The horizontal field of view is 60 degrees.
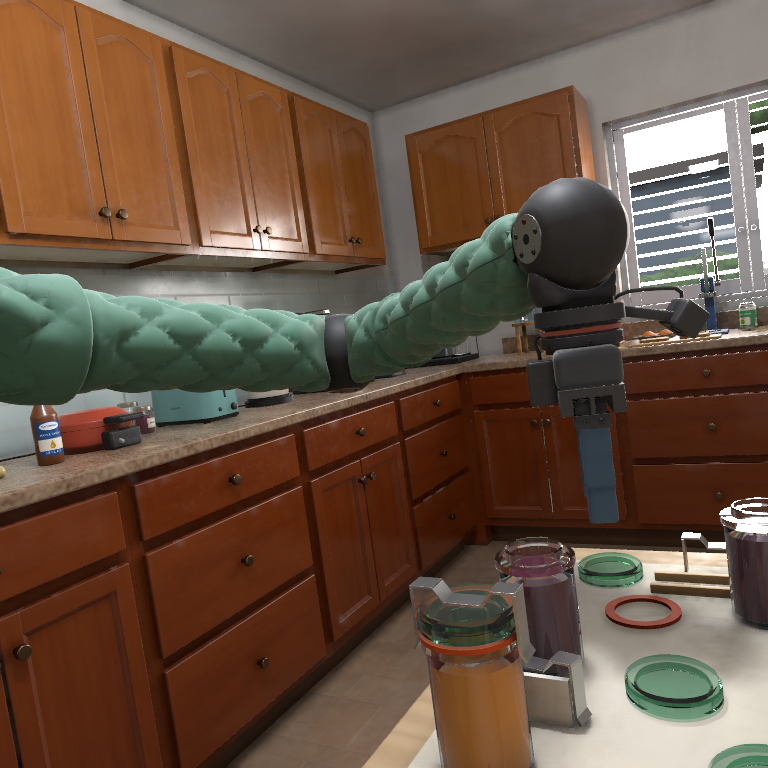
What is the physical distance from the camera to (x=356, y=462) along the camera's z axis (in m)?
2.366

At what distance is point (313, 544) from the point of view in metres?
2.140

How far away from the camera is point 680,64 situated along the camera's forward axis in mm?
3203

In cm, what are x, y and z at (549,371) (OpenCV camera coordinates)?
(13.0, -1.0, 52.6)

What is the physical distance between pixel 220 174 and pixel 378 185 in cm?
182.4

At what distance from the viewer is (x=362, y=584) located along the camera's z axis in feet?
7.721

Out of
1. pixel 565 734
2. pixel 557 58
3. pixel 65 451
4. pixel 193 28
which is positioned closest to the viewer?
pixel 565 734

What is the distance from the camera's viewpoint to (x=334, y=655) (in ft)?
7.603

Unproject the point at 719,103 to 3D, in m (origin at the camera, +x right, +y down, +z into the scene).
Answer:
(1.621, -1.355, 3.229)

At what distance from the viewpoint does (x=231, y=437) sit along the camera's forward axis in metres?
1.817

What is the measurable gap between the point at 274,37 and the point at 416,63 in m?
0.809

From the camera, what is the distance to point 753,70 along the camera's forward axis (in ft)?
10.057

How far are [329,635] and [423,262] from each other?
240.9cm

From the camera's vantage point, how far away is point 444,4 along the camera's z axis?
2785 mm

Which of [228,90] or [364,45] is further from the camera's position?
[364,45]

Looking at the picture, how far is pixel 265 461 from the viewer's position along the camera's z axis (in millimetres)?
1939

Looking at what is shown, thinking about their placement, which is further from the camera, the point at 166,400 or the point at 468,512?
the point at 468,512

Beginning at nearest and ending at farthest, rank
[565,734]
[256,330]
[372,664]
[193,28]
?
1. [565,734]
2. [256,330]
3. [372,664]
4. [193,28]

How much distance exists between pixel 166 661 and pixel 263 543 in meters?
0.410

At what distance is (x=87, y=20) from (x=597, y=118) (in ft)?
8.133

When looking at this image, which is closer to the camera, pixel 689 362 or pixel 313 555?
pixel 313 555

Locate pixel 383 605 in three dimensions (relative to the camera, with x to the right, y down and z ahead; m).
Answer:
(-0.002, 0.824, 2.485)

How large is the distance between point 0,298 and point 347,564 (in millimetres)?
1834
